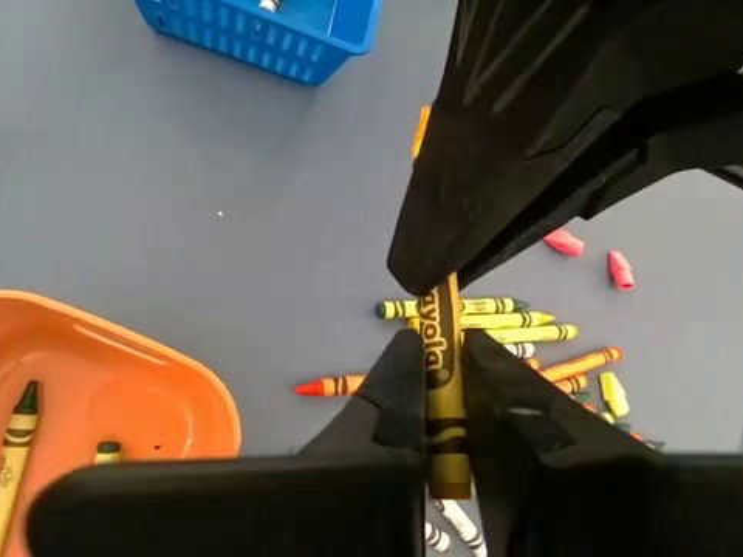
Q1. Which direction should the gripper move sideways to line up with the yellow-green crayon at (17, 440)?
A1. left

Q2. Quick one: in the image, is the yellow-green crayon at (17, 440) right of the blue basket at (296, 41) or left of it?
A2. left

Q3. As seen in this image, should the gripper go down or up to get clear of the blue basket at (296, 41)?
A3. down

